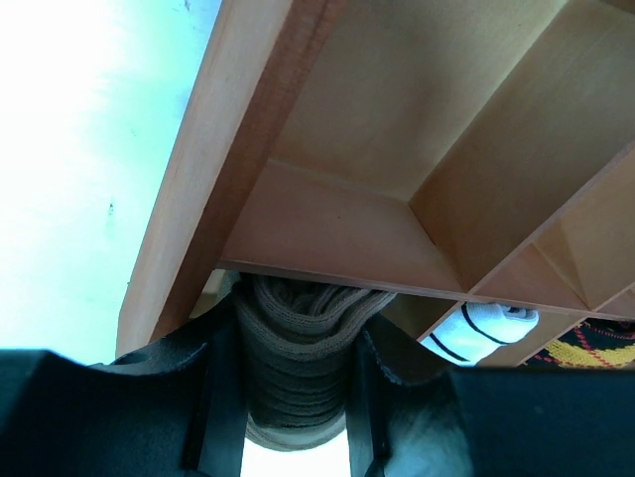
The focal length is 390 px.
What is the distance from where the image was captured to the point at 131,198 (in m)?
0.120

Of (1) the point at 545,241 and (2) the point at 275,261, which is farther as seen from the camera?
(1) the point at 545,241

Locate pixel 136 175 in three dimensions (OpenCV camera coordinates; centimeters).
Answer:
(-5.3, -1.9, 11.4)

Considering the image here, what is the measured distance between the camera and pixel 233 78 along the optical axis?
0.215 feet

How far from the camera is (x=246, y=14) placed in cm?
6.7

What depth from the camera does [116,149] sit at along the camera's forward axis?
107 mm

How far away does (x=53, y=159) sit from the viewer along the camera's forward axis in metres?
0.104

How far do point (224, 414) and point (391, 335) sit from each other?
0.148ft

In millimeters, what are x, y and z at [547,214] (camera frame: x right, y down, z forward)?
(64, -7, 107)

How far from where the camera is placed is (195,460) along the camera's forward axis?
76mm

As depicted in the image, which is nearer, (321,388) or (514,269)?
(321,388)

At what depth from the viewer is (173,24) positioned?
3.49 inches

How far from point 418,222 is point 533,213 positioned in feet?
0.127

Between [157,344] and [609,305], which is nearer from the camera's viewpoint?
[157,344]

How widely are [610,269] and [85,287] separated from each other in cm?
21.0

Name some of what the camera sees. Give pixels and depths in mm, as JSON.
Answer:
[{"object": "wooden tray", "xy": [198, 199], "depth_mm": 71}, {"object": "white striped roll", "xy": [480, 326], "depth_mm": 135}, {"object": "socks", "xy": [298, 343], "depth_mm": 99}]

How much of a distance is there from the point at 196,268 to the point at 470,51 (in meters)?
0.097

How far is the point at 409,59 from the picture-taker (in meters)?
0.108
